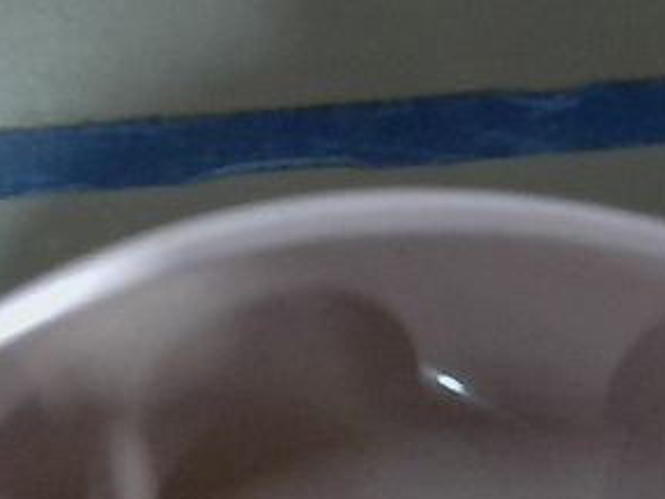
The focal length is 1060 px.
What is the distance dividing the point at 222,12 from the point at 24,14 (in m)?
0.027

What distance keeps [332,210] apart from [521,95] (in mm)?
39

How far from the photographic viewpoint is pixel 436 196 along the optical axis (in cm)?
15.5

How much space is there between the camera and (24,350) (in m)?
0.134

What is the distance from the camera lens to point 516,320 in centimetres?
14.4

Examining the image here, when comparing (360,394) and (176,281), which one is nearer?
(176,281)

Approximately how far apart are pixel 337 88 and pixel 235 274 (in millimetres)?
33

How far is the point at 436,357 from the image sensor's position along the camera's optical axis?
0.497 ft

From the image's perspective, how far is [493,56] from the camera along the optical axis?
15.3cm

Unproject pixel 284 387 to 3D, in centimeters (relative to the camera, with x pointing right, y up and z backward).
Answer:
(-0.7, -2.0, -15.1)

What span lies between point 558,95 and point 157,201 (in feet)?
0.194

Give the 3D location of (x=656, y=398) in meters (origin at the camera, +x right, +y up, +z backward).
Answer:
(0.045, -0.021, -0.152)

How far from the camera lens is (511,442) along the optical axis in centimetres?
16.2

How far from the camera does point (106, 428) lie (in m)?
0.144

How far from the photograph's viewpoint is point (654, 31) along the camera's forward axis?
0.510 feet

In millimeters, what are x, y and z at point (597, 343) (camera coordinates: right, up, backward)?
(35, -13, -146)

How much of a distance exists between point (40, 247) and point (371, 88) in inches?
2.06

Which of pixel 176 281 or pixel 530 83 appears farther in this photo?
pixel 530 83

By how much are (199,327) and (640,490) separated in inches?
2.96

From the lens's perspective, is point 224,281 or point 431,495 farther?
point 431,495

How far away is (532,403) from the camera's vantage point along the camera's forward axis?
15.8 centimetres
